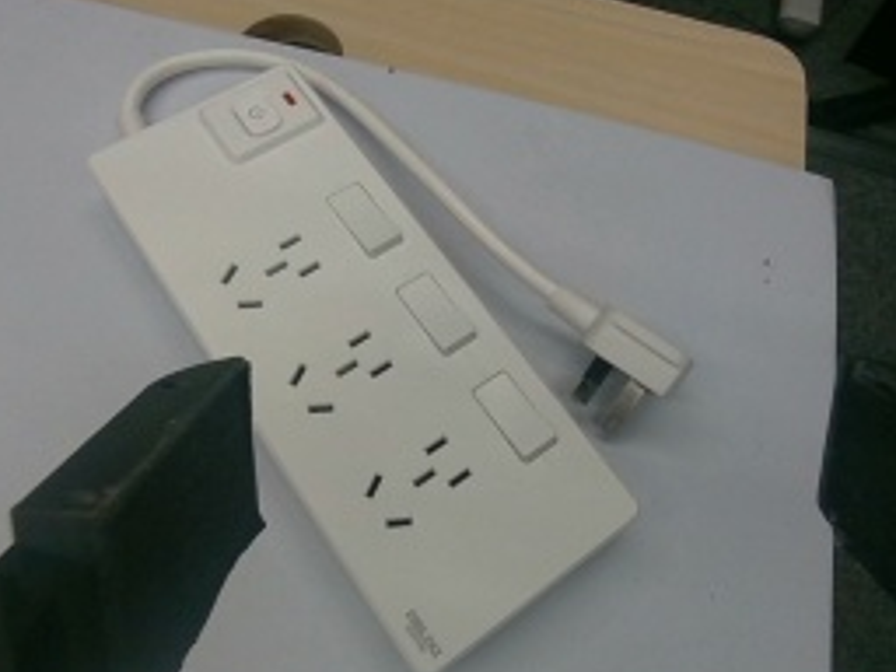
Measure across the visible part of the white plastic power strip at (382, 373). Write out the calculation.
Actual size: about 20.7 cm
Opposite edges: (203, 105), (531, 597)
Apparent size = sqrt((531 - 203)^2 + (597 - 105)^2) = 591 px
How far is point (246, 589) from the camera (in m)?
0.242
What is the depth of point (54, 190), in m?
0.289
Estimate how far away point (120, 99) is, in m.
0.308
